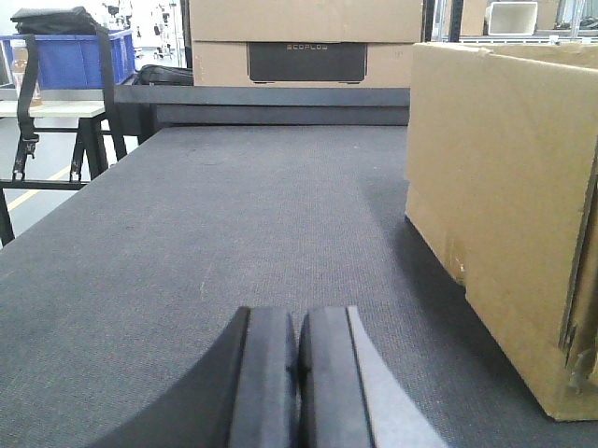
Operator: Which one is farther, camera-wise: the spot at pixel (338, 156) or the spot at pixel (120, 143)?
Robot: It would be the spot at pixel (120, 143).
Operator: Which one is farther, camera-wise: the spot at pixel (269, 299) or the spot at pixel (370, 135)?
Robot: It would be the spot at pixel (370, 135).
Operator: Which one is farther, camera-wise: the spot at pixel (390, 391) or the spot at pixel (354, 237)?
Robot: It would be the spot at pixel (354, 237).
